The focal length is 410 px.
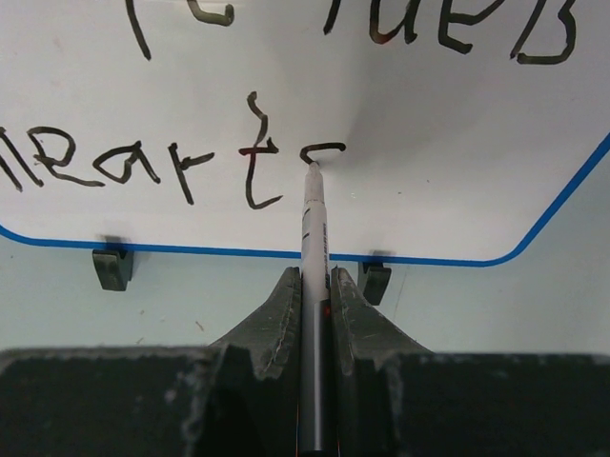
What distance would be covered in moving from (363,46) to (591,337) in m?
0.267

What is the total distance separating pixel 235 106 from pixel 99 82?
5.1 cm

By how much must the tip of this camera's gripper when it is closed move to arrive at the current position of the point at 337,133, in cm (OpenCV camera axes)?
(0.9, -5.8, 2.6)

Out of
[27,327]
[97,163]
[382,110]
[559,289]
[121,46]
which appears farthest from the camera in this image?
[559,289]

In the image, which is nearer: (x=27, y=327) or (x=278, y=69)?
(x=278, y=69)

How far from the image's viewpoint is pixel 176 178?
19.5 cm

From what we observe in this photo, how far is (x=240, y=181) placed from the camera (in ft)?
0.645

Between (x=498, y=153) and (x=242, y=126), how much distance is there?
0.376 ft

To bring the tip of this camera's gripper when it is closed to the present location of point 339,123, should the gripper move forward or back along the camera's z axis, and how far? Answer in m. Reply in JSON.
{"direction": "forward", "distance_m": 0.022}

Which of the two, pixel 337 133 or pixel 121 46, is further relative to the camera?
pixel 337 133

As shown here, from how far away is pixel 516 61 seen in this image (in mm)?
149

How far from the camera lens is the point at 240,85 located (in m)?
0.158

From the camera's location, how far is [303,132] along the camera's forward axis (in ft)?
0.574

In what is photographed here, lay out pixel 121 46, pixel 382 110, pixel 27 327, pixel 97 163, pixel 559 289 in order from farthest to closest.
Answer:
pixel 559 289, pixel 27 327, pixel 97 163, pixel 382 110, pixel 121 46

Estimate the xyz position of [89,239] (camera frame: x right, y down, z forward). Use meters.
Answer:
(-0.118, 0.006, 0.229)

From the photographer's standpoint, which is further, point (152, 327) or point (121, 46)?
point (152, 327)

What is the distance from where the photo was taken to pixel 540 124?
171 mm

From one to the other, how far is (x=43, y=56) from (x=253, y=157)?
85 millimetres

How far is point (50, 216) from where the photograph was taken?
0.702ft

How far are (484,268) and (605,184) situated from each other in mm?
108

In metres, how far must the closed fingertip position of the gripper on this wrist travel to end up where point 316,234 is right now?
0.016

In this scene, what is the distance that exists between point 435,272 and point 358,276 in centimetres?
5.3

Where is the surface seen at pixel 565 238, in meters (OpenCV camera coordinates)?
(0.182, 0.007, 0.278)

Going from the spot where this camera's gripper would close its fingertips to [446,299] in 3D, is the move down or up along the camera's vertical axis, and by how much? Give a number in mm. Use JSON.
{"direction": "down", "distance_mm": 30}

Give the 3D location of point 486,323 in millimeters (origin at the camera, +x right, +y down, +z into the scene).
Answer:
(124, 65, 274)

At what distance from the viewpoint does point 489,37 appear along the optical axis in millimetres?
142

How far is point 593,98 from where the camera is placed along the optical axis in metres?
0.161
